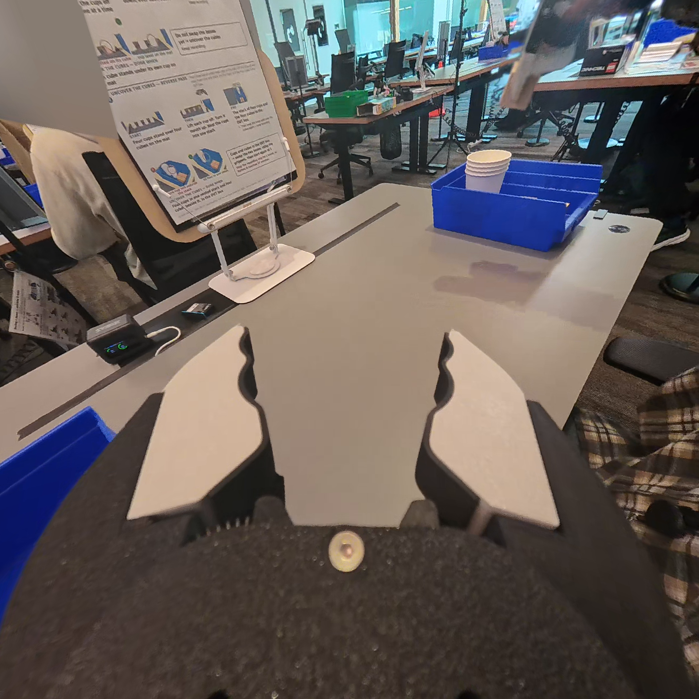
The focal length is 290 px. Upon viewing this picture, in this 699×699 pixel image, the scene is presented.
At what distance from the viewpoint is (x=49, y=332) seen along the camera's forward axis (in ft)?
4.28

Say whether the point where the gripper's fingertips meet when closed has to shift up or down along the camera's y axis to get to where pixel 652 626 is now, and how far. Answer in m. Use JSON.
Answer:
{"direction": "down", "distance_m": 0.052}

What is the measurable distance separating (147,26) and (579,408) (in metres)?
0.88

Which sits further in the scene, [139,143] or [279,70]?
[279,70]

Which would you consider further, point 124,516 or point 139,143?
point 139,143

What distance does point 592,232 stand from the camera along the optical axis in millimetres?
628

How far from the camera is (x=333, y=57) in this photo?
3.64 metres

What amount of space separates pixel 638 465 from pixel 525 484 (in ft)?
1.36

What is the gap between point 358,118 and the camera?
2.17 metres

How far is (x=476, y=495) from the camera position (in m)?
0.06

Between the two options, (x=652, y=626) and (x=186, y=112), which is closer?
(x=652, y=626)

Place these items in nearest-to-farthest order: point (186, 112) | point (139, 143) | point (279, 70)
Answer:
1. point (139, 143)
2. point (186, 112)
3. point (279, 70)

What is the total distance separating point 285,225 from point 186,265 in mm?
1733

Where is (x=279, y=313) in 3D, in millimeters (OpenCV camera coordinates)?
(-138, -71, 579)

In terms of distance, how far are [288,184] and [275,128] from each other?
3.83 inches

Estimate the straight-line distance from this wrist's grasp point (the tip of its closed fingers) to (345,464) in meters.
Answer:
0.25

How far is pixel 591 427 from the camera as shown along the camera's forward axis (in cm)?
47.8

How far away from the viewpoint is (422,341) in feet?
1.55

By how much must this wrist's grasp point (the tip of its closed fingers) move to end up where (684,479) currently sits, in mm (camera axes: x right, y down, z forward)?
(329, 138, 144)

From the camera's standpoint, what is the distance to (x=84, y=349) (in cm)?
57.8

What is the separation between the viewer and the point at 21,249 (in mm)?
1008

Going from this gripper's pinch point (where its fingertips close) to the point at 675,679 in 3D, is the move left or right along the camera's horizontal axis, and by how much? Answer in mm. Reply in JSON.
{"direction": "right", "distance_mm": 46}

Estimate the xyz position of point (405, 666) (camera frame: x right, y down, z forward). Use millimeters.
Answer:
(7, 41, 38)

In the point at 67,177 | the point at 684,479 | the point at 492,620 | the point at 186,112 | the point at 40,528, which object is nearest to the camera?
the point at 492,620

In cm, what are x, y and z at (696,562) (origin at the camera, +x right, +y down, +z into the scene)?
(28.1, 17.2, 23.7)

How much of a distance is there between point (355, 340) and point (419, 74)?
3284 millimetres

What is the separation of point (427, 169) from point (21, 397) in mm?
3689
